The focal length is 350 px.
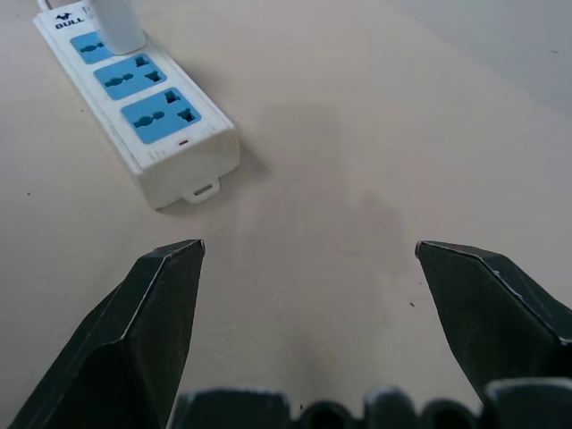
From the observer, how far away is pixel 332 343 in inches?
6.02

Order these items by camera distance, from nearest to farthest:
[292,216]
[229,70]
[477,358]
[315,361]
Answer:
[477,358] → [315,361] → [292,216] → [229,70]

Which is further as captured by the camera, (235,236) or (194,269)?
(235,236)

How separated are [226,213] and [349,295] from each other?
0.265 feet

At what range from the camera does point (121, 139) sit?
18.3 centimetres

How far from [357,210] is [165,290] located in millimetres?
148

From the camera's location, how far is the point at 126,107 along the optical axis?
7.69 inches

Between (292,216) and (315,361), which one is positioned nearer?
(315,361)

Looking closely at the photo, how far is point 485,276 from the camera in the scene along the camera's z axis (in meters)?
0.07

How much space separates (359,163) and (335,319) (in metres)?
0.10

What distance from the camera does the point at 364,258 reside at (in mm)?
183

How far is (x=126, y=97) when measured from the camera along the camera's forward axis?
0.656 ft

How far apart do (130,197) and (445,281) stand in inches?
6.93

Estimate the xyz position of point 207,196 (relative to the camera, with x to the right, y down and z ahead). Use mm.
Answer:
(-42, -10, 205)

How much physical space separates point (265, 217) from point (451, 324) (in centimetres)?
12.6

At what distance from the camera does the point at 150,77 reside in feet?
0.70

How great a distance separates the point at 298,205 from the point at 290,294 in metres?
0.06

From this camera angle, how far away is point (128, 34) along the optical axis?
0.710 ft

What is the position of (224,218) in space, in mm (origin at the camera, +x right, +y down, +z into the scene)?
(-32, 3, 198)

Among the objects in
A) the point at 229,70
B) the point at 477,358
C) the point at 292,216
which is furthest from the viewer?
the point at 229,70

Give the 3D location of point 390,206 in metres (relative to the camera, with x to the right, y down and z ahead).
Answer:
(0.063, -0.004, 0.204)

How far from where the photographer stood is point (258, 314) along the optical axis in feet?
0.53

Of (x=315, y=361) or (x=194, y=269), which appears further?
(x=315, y=361)
